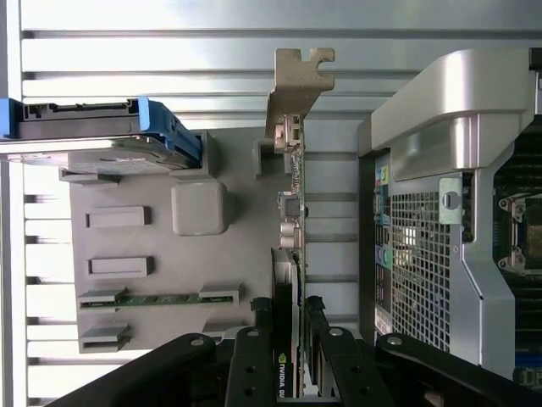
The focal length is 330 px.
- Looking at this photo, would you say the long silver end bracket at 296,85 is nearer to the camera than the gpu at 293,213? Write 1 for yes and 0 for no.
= 1
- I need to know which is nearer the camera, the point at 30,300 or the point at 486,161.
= point at 486,161
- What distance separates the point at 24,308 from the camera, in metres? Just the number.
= 0.325
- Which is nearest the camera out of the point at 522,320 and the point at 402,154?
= point at 402,154
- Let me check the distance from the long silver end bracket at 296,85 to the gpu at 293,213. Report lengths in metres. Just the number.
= 0.062
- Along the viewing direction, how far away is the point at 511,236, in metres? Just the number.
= 0.304
